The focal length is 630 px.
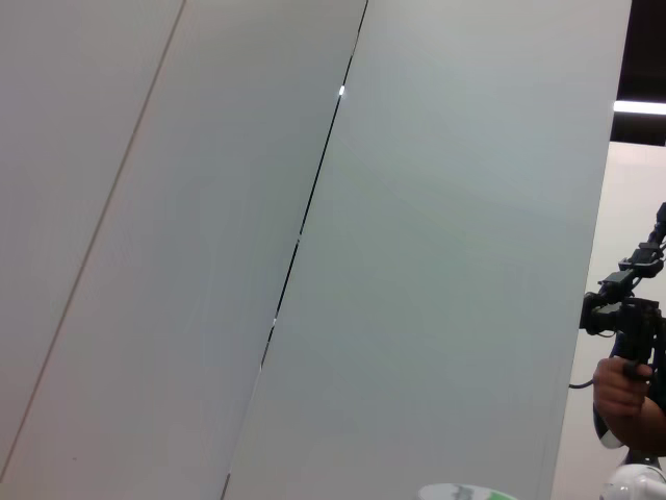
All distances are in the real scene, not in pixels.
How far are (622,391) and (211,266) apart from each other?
1.796 feet

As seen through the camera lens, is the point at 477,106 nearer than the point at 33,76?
No

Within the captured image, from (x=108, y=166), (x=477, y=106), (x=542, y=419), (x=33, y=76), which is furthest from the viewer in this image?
(x=477, y=106)

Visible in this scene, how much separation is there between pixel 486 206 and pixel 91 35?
568mm

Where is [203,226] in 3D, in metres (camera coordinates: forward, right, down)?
(0.670, -0.129, -0.027)

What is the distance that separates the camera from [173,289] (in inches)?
25.20

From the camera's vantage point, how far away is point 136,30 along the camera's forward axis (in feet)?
1.713

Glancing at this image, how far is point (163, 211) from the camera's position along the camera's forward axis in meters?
0.602

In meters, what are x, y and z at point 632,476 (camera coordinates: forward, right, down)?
(1.785, 0.855, 0.626)

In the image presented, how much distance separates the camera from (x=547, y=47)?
3.002 feet

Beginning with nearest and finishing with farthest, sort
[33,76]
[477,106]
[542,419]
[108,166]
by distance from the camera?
[33,76], [108,166], [542,419], [477,106]

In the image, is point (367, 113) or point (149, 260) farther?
point (367, 113)

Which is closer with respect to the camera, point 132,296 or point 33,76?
point 33,76

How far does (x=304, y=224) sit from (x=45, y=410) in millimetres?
484

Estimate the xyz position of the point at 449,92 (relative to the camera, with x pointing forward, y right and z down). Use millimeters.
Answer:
(927, 180, -234)

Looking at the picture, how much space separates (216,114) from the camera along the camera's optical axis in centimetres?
65.4

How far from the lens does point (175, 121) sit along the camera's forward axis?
23.33 inches

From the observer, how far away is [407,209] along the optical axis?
893 mm

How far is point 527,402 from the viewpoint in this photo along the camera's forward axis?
0.797m

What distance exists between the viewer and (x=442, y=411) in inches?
31.97

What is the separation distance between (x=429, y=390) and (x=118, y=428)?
1.304ft

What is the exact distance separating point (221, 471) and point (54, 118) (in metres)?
0.533

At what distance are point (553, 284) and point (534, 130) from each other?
21.9 centimetres
